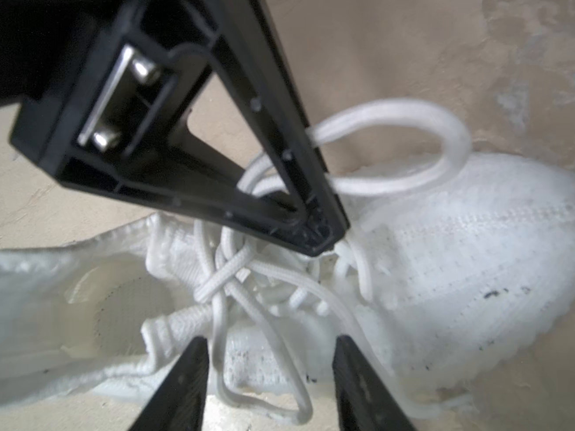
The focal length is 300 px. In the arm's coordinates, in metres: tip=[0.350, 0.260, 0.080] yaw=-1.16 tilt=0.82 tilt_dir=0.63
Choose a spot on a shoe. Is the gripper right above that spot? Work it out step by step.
Shoe: at (455, 271)
Where the gripper would land: (296, 333)
Gap right in the image ≈ 0.071 m
Gap up in the image ≈ 0.026 m
Image right, in the arm's axes = (cos(yaw), sin(yaw)) = (cos(-1.16), sin(-1.16)) = (0.399, -0.917)
Image up, in the arm's axes = (-sin(yaw), cos(yaw)) = (0.917, 0.399)
Move = gap right · image right + gap up · image up = 0.071 · (0.399, -0.917) + 0.026 · (0.917, 0.399) = (0.052, -0.055) m
Goal = tip + move = (0.350, 0.260) + (0.052, -0.055) = (0.402, 0.205) m
Length of the move = √(0.052² + (-0.055)²) = 0.076 m
Lined up (within 0.02 m)? 0.076 ≥ 0.02, so no
